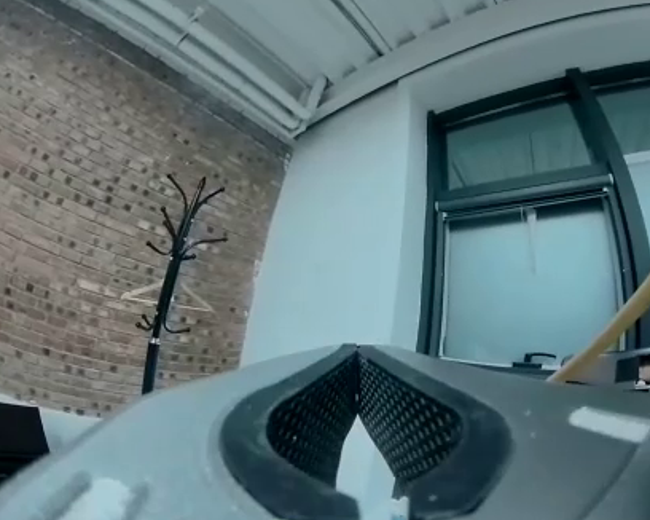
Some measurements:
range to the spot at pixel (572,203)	71.7 centimetres.
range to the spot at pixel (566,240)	72.6 centimetres.
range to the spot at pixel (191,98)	133.0 centimetres.
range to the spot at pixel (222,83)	130.5 centimetres.
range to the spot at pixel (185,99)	130.4 centimetres.
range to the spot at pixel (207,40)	96.4 centimetres.
